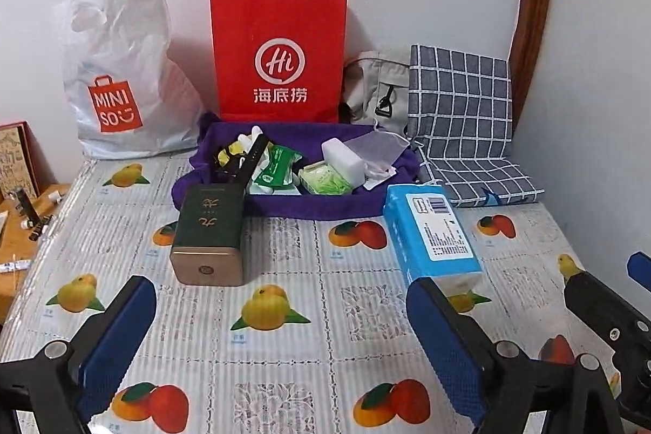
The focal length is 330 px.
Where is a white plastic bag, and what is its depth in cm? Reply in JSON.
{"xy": [131, 100], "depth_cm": 47.5}
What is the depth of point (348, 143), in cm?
55.5
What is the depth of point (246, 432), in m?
0.253
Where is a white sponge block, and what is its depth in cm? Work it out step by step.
Location: (339, 156)
Endpoints: (324, 142), (365, 180)
Apparent size = √((365 - 324)² + (180 - 142)²) = 56 px
Actual size ≈ 9.1 cm
Distance from the camera = focal length × actual size / apparent size = 330 × 9.1 / 56 = 53.6 cm
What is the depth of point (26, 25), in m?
0.526
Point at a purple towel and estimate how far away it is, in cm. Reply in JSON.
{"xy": [306, 138], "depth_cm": 61.1}
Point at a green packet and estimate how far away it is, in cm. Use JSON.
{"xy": [276, 175], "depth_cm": 49.2}
